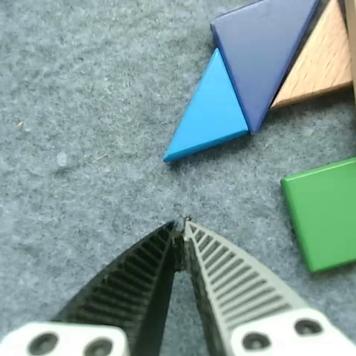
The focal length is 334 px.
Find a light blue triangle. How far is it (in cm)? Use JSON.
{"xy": [206, 111], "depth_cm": 12.6}
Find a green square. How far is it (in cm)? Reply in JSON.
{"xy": [341, 210], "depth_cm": 11.8}
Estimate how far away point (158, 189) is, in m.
0.136
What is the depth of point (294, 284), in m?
0.128
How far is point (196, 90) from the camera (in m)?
0.127
